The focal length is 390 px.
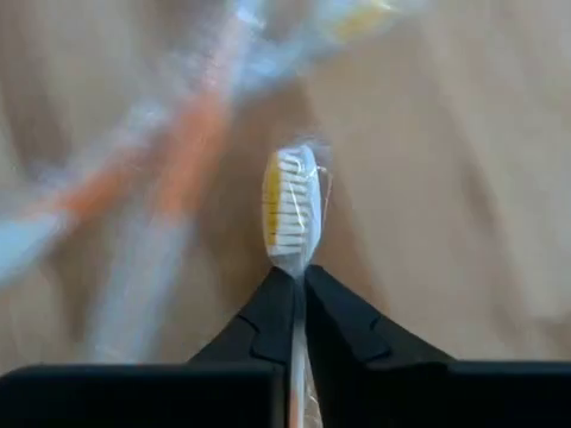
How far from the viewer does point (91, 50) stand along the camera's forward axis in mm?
110

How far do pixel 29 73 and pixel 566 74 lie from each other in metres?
0.170

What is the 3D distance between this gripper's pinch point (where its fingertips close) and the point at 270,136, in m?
0.044

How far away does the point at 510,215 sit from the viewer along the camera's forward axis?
12.4 centimetres

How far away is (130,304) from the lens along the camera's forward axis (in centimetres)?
10.5

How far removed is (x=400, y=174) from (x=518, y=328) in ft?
0.196

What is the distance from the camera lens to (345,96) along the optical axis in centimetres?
12.0

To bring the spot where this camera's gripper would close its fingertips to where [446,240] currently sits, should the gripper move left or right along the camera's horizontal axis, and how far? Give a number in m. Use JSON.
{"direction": "right", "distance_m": 0.045}

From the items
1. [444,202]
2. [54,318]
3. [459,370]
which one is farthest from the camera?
[444,202]

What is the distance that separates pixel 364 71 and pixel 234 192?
56 millimetres

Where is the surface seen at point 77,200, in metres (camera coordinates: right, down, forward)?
(-0.059, -0.004, 0.105)

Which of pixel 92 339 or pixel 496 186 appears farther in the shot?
pixel 496 186

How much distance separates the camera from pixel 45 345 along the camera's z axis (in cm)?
10.0

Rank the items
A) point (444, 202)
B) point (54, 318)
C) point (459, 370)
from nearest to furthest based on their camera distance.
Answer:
point (459, 370), point (54, 318), point (444, 202)

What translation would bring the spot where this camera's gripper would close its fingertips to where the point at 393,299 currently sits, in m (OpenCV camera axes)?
(0.028, 0.006, 0.007)

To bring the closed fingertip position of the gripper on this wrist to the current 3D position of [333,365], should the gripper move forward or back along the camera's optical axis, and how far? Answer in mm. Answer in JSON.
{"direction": "back", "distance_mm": 38}

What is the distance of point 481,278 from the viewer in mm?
121

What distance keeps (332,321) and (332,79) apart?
78 millimetres

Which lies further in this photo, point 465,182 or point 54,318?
point 465,182

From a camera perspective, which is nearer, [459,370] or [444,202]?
[459,370]

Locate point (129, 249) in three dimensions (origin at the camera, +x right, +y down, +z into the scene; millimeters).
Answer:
(-44, 10, 106)

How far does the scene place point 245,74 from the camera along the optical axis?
0.115 meters

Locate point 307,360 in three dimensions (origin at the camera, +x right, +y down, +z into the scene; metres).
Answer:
(0.006, 0.039, 0.102)

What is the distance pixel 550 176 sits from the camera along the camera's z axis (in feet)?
0.419

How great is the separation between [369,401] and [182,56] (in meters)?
0.103

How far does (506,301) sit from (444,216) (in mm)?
32

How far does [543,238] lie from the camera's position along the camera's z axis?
0.411 ft
